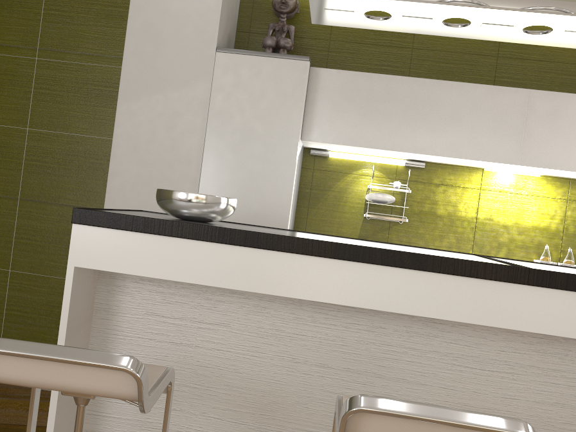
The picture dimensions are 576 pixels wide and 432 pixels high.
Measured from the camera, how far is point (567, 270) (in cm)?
208

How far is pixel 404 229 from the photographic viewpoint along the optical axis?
3.60 m

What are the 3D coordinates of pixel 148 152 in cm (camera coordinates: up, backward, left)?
(36, -325, 80)

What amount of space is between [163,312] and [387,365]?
825mm

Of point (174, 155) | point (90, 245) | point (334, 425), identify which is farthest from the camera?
point (174, 155)

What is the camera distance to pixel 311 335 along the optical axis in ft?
6.66

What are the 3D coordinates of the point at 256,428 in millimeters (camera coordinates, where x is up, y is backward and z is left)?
(-762, -2046, 112)

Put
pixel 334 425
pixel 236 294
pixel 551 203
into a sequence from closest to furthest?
pixel 334 425, pixel 236 294, pixel 551 203

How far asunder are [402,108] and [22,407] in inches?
104

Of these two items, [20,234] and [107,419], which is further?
[20,234]

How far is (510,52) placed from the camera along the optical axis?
11.6 feet

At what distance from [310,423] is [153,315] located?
69cm

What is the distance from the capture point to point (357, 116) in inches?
129

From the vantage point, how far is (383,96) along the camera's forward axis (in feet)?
10.7

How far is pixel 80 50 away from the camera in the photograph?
3282 millimetres

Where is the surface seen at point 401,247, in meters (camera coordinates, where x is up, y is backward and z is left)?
(-0.12, -2.24, -0.44)

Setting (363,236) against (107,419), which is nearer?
(107,419)

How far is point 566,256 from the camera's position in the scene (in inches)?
138

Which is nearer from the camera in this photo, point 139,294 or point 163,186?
point 139,294

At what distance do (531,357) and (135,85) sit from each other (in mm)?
2470

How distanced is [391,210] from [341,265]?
73.1 inches

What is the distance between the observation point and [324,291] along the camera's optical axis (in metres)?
1.82

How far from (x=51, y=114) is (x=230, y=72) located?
1.08 metres
